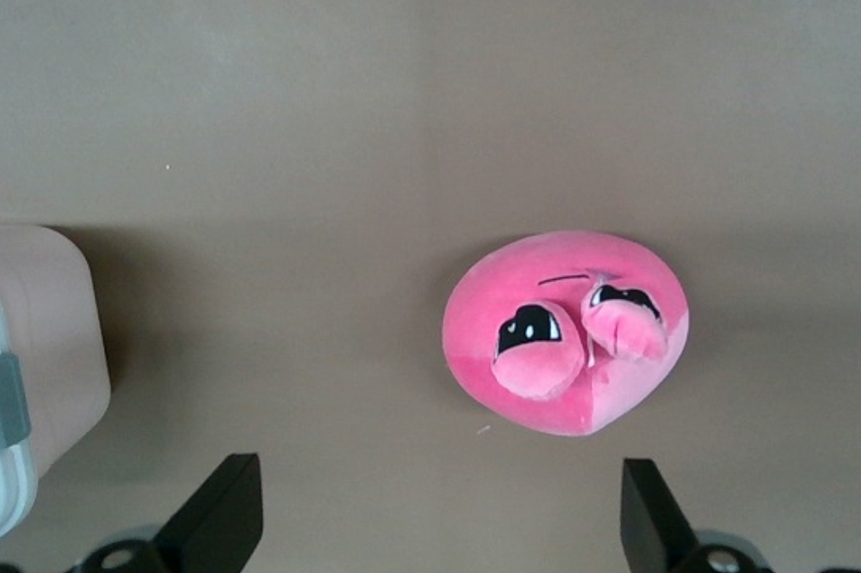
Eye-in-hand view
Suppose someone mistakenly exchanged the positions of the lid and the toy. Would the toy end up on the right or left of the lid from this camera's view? left
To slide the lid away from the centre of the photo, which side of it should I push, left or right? right
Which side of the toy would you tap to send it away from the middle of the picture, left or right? left
